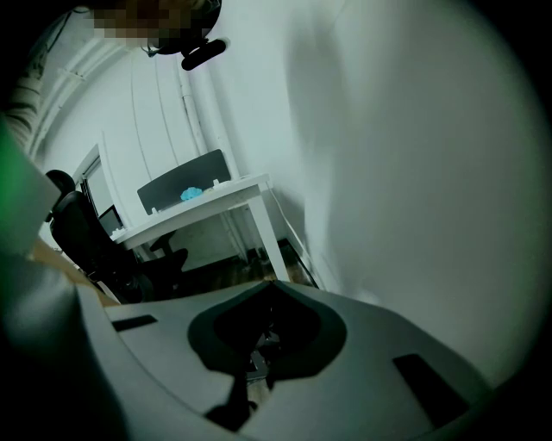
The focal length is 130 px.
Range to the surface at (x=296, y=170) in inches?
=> 19.7 in
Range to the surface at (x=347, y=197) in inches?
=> 10.8 in
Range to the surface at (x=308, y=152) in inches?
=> 14.0 in
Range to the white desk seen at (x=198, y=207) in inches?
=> 15.3 in
